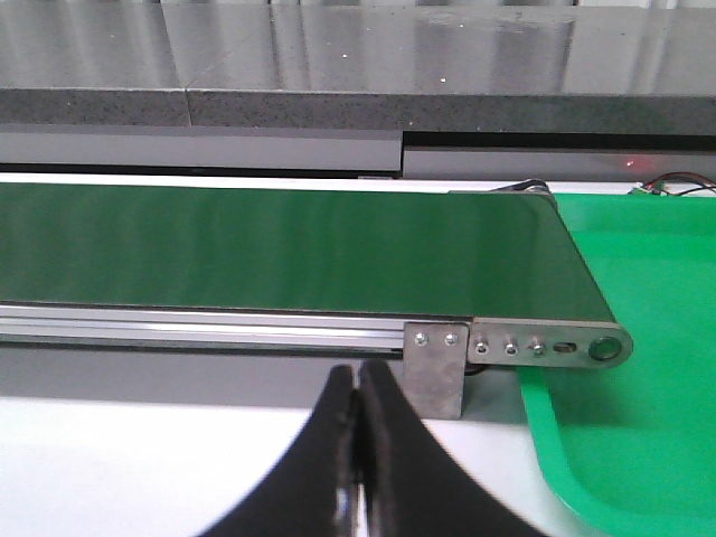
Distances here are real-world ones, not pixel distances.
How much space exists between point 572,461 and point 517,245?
128 millimetres

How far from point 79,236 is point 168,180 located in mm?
249

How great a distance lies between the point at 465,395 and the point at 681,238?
278 mm

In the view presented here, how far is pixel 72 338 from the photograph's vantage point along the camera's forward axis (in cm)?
31.0

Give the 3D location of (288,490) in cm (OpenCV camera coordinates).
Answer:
(-0.8, 3.0, 7.1)

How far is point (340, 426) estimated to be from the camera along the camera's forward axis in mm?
87

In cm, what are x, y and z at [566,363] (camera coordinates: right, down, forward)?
(11.1, 5.6, 28.9)

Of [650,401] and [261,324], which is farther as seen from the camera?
[650,401]

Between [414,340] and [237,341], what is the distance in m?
0.096

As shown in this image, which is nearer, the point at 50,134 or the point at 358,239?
the point at 358,239

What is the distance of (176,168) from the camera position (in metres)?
0.617

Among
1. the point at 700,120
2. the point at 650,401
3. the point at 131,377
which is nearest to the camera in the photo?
the point at 650,401

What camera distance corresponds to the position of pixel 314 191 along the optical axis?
0.415m

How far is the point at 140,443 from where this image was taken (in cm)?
30.6

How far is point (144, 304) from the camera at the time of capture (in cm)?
29.7

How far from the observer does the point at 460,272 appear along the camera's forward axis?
1.057 feet

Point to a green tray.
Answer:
(638, 337)

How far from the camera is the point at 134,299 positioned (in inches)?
11.89
